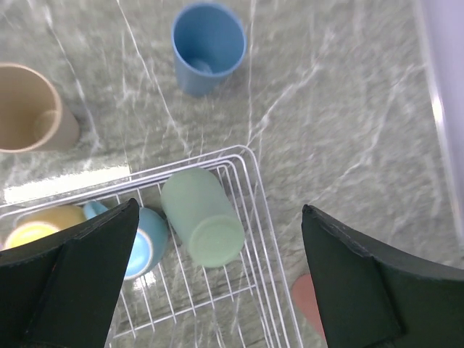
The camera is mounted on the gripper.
Horizontally, the beige cup seen at x=29, y=109 is offset from the gripper to the left.
Along where the gripper points, the separation between its tips and the beige cup seen at x=29, y=109 is 20.7 centimeters.
